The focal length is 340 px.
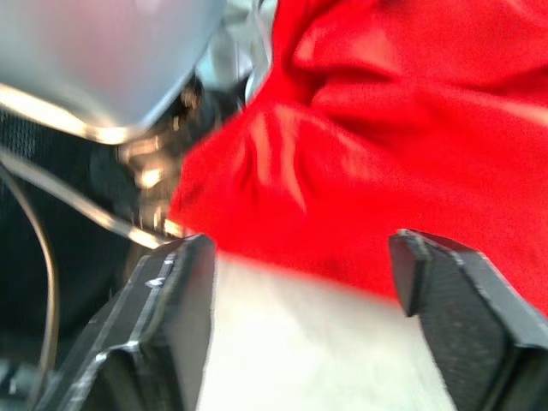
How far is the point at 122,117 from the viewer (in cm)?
17.1

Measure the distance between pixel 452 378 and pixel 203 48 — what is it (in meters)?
0.192

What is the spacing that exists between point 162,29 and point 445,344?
171 mm

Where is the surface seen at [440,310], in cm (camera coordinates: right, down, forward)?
(4.0, 2.6, 8.0)

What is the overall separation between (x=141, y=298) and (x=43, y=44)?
4.52 inches

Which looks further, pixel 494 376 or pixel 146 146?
pixel 146 146

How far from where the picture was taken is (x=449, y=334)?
76mm

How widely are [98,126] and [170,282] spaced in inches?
5.23

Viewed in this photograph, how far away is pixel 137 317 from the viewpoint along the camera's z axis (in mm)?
64

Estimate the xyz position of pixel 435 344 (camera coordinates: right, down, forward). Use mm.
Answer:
(39, 35, 81)

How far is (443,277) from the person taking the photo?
0.079m

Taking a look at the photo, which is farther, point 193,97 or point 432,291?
point 193,97

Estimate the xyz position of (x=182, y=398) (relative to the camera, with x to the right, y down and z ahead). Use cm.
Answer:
(-1.8, 3.8, 6.4)

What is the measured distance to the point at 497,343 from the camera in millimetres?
61

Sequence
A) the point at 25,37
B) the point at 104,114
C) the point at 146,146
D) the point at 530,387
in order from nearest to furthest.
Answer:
the point at 530,387
the point at 25,37
the point at 104,114
the point at 146,146

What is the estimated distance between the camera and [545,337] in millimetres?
56

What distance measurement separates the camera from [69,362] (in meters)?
0.057

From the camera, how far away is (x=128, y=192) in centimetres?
26.8

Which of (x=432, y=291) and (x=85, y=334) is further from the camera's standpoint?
(x=432, y=291)

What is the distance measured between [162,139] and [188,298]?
186 millimetres

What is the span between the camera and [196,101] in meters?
0.243

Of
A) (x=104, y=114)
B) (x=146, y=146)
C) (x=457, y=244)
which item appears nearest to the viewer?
(x=457, y=244)
